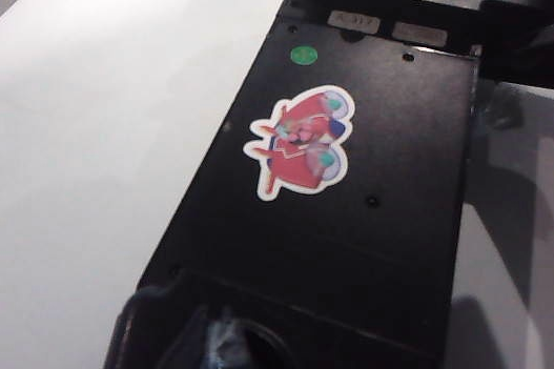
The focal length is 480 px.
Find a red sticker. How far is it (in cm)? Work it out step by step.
Pixel: (301, 139)
Edges: (257, 159), (351, 128)
Span in pixels = √((351 − 257)² + (159 − 128)²) = 99 px
Real span ≈ 3.4 cm
Distance = focal length × real span ÷ span in pixels = 480 × 3.4 ÷ 99 = 16.5 cm
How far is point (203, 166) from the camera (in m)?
0.15
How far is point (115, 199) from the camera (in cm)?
17.4
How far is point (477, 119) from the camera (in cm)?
21.1
